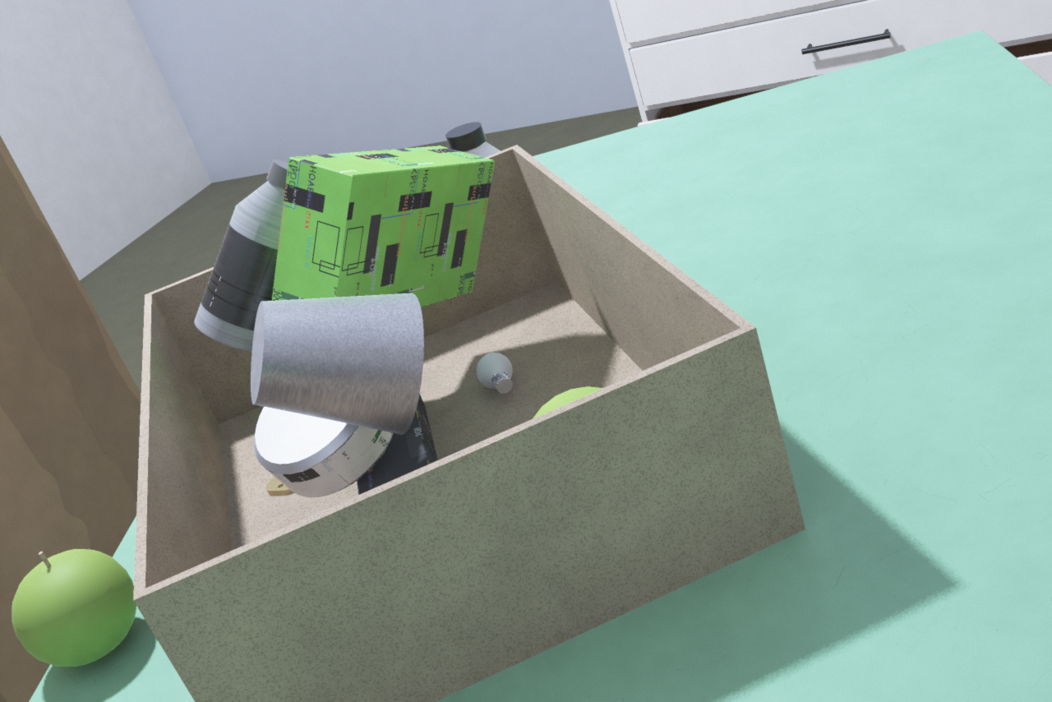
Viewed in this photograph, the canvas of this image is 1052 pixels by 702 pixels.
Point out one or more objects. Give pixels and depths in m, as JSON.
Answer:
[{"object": "cup", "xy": [341, 358], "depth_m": 0.590}, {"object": "bulb", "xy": [496, 372], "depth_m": 0.784}]

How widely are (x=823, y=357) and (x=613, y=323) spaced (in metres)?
0.147

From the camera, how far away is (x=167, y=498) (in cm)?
60.9

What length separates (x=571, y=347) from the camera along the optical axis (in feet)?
2.699

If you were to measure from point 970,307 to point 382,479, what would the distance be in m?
0.377

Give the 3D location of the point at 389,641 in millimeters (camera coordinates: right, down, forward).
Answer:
(-63, 135, 534)

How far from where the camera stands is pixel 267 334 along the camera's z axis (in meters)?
0.584

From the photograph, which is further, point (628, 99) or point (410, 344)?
point (628, 99)

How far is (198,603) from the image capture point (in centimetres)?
49.9

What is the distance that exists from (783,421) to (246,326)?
358 millimetres

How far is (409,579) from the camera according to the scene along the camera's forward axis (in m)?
0.525

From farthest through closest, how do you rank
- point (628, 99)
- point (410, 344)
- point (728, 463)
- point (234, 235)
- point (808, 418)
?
point (628, 99) > point (234, 235) > point (808, 418) > point (410, 344) > point (728, 463)

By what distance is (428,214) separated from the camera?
2.440 feet

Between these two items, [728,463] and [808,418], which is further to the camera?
[808,418]

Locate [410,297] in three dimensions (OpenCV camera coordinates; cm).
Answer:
(-6.2, -2.9, 62.0)

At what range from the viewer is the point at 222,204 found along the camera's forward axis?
4.386 m

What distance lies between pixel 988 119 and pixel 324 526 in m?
0.705

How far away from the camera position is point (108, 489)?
4.292 feet
